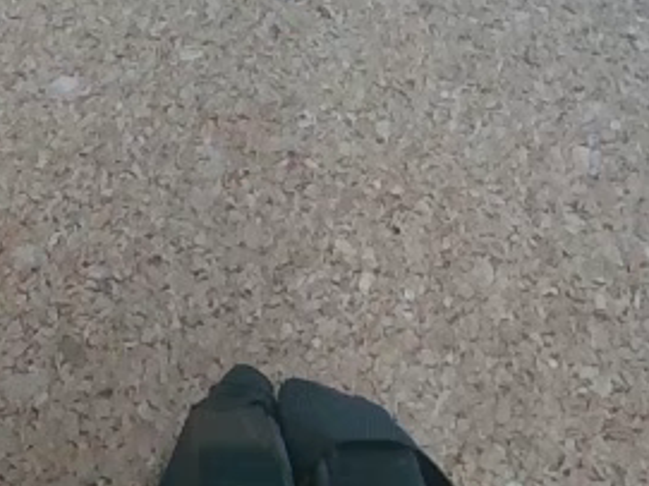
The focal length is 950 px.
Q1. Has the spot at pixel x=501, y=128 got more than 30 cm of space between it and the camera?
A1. No

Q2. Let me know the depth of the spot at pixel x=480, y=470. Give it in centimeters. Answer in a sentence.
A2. I'd estimate 10.5 cm.

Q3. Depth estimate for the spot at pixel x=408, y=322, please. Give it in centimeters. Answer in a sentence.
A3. I'd say 11.5 cm.

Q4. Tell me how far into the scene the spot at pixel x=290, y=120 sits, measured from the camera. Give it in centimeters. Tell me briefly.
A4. Looks like 13.2 cm.

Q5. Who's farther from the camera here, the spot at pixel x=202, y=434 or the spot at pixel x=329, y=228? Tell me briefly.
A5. The spot at pixel x=329, y=228, I'd say.

